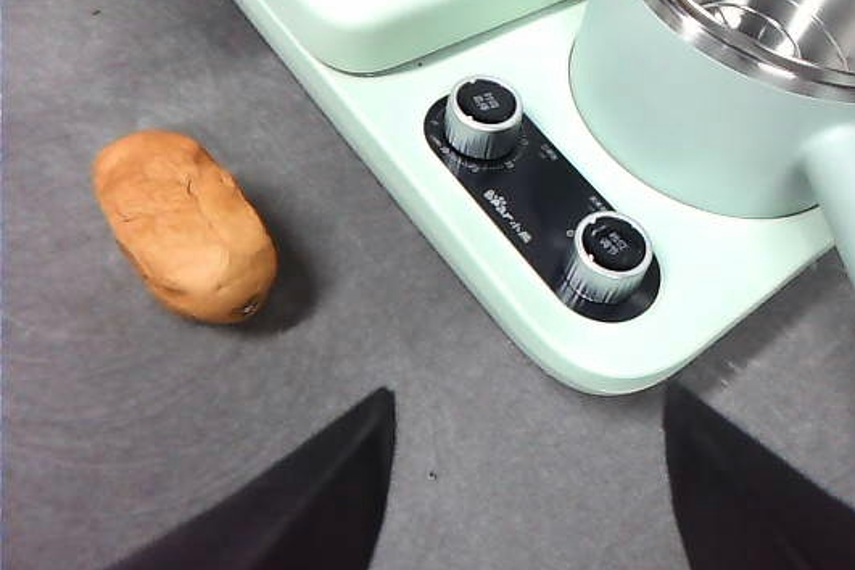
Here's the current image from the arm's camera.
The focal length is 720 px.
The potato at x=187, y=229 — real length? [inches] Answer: 3.6
